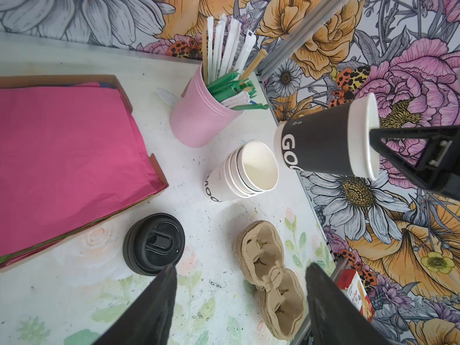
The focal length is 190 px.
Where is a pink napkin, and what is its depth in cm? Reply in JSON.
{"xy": [62, 167], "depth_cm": 26.7}
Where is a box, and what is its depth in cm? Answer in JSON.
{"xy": [68, 80], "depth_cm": 29.9}
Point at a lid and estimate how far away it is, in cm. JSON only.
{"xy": [154, 239], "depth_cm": 30.4}
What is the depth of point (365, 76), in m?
0.56
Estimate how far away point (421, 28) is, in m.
0.47
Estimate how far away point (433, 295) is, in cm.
55.6
